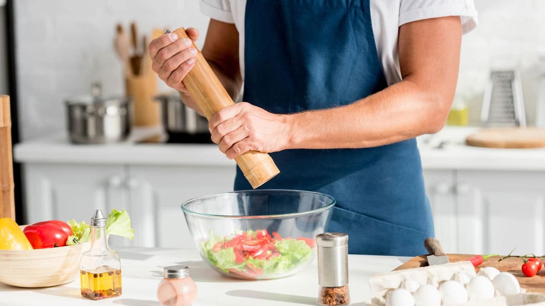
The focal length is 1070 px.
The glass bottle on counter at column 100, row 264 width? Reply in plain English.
About 0.2ft across.
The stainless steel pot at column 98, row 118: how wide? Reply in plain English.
Maybe 0.6ft.
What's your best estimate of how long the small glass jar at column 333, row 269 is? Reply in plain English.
I'd put the small glass jar at column 333, row 269 at 0.4ft.
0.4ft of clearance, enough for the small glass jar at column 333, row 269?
Yes
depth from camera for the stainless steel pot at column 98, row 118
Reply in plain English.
10.3ft, roughly.
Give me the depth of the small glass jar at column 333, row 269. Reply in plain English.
About 5.2ft.
